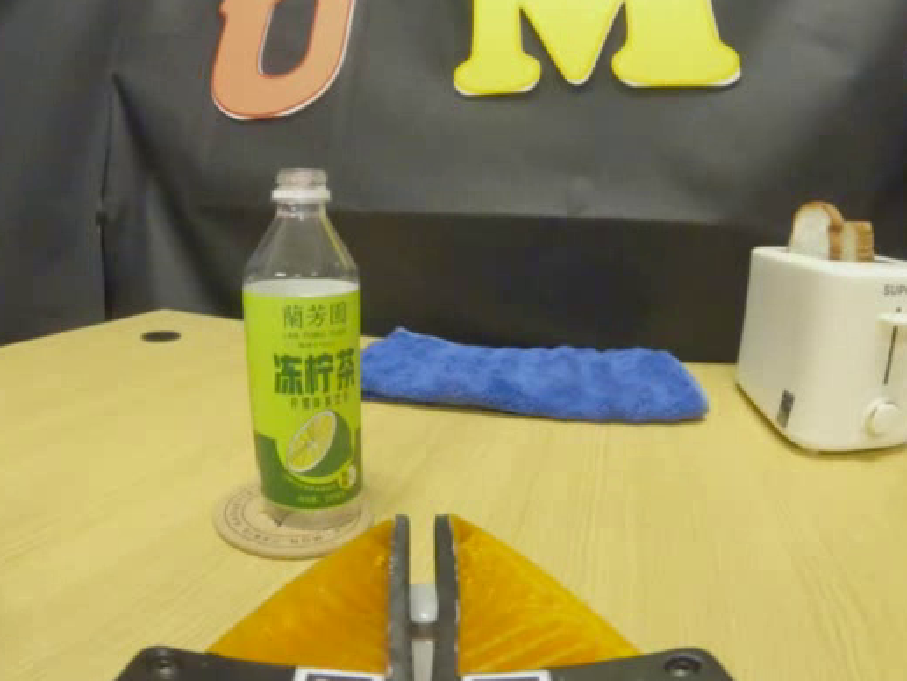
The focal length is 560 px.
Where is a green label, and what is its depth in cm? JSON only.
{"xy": [306, 390], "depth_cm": 24.5}
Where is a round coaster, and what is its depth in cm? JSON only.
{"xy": [251, 522], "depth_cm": 26.1}
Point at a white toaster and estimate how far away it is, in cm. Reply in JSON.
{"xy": [842, 316], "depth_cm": 31.6}
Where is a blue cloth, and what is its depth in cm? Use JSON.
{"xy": [616, 387], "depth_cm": 48.1}
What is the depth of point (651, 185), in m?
0.580
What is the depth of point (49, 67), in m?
0.785
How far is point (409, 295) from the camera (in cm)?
71.4
